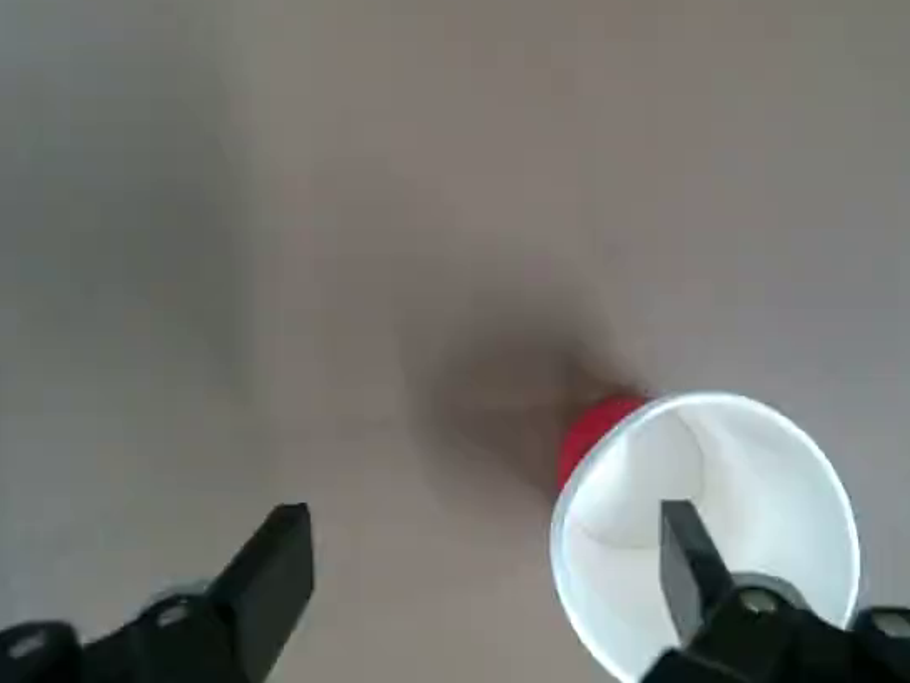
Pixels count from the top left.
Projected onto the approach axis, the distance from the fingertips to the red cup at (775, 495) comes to 3.6 centimetres.
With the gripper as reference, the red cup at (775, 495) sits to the right.
